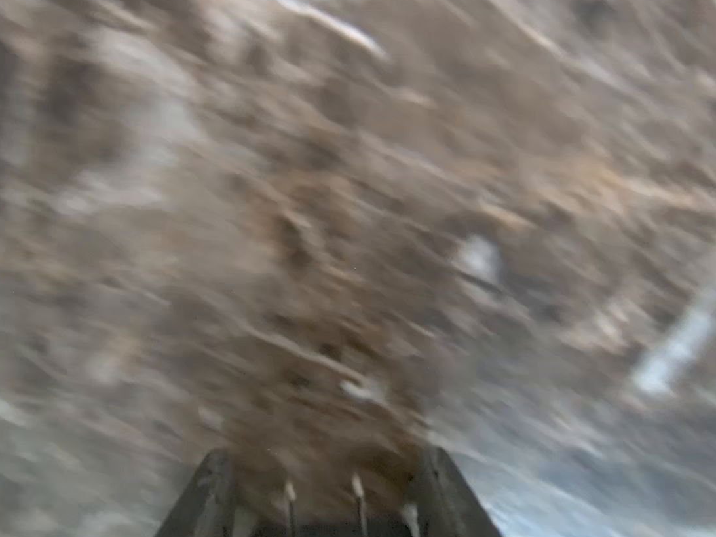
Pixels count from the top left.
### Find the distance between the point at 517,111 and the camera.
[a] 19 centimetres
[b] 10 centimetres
[b] 10 centimetres

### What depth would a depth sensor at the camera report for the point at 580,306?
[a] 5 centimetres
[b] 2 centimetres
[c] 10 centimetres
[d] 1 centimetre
[c] 10 centimetres

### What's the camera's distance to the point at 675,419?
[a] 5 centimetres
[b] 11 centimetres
[b] 11 centimetres

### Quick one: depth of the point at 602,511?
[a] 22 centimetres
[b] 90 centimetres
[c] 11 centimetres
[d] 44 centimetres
[c] 11 centimetres

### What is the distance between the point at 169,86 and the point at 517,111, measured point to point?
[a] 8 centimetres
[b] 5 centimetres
[a] 8 centimetres

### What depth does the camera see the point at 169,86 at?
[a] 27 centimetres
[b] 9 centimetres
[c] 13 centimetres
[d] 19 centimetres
[b] 9 centimetres

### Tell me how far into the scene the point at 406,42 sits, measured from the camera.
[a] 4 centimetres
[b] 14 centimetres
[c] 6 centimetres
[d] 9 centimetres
[d] 9 centimetres

